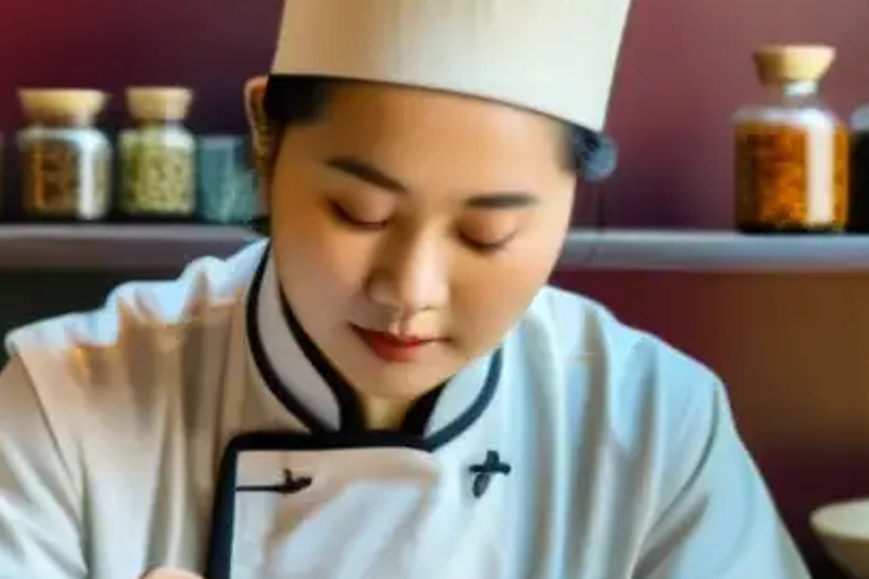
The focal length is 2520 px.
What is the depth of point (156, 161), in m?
3.09
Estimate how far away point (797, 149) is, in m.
3.05
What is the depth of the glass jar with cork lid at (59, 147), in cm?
310.4
